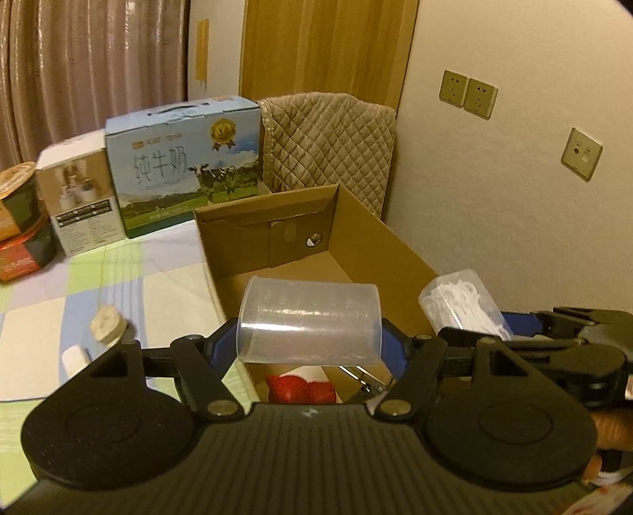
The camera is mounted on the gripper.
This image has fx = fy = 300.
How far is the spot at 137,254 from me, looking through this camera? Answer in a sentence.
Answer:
Relative to the camera, the spot at 137,254 sits at a depth of 44.2 cm.
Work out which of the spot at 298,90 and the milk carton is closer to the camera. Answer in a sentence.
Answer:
In the depth comparison of the spot at 298,90 and the milk carton, the closer one is the milk carton.
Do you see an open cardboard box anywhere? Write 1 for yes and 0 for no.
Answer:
1
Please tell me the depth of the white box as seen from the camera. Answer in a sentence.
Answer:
In camera coordinates, the white box has a depth of 36.7 cm.
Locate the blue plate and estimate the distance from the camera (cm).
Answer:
This image doesn't seem to have a blue plate in it.
